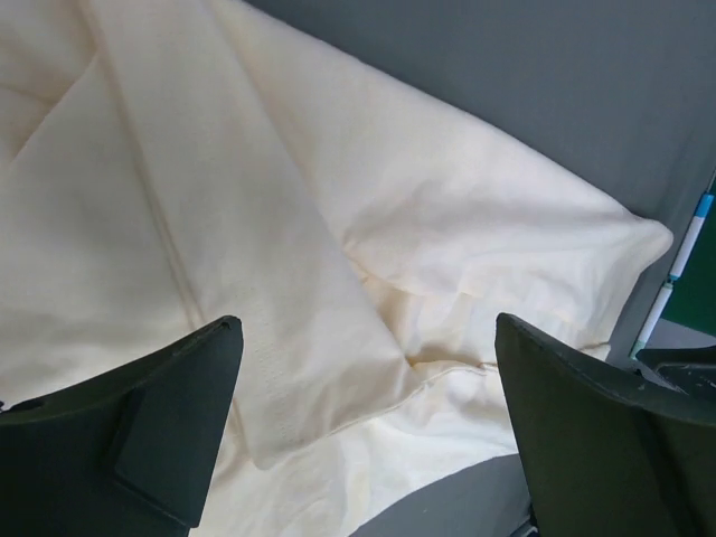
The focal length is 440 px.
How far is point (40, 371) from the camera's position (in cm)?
13.4

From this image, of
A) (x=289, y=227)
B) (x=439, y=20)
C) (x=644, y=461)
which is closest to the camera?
(x=644, y=461)

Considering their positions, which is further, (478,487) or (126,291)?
(478,487)

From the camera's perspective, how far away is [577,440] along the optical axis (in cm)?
9.0

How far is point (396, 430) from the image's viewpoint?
0.270 metres

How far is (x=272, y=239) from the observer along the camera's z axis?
16.7 centimetres

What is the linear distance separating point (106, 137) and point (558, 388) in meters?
0.136

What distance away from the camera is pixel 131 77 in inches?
4.72

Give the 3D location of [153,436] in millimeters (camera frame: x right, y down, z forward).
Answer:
(-43, 35, 89)

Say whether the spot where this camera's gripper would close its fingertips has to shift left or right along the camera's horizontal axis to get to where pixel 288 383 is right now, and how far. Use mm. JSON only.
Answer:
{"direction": "left", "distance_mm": 35}

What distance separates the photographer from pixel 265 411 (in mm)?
192

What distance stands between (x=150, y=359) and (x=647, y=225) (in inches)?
17.58

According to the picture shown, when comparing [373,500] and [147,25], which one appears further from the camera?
[373,500]

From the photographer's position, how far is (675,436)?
0.061 meters

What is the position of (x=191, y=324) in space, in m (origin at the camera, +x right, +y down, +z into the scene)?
(-0.064, 0.021, 0.162)

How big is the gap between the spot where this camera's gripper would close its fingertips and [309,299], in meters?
0.044

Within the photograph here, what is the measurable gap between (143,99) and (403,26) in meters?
0.111

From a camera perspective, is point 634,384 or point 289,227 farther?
point 289,227

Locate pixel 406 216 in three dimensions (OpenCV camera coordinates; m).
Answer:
(0.021, -0.025, 0.210)

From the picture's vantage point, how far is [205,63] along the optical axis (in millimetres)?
131

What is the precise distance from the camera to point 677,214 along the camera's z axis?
1.716ft

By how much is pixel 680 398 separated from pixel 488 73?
0.192m

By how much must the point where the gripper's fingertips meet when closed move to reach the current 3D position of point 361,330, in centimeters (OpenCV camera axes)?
(-0.2, 1.0, 5.7)

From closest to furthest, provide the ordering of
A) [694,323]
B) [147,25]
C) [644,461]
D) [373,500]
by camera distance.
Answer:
1. [644,461]
2. [147,25]
3. [373,500]
4. [694,323]

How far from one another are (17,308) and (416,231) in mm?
159

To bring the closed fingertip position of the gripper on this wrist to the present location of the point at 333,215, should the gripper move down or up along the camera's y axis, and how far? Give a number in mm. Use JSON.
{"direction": "up", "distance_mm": 41}

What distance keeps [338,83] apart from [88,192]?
91 mm
